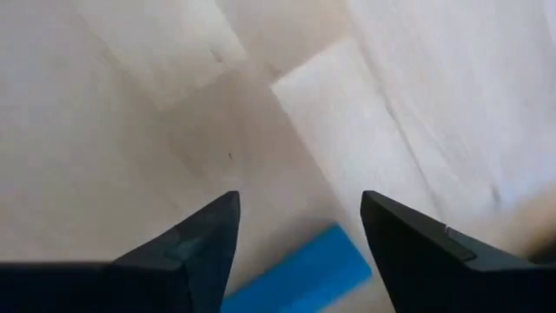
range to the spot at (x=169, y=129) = 12.1 centimetres
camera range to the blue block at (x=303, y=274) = 14.1 centimetres
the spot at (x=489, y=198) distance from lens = 15.9 centimetres
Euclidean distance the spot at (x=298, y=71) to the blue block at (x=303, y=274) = 9.8 centimetres
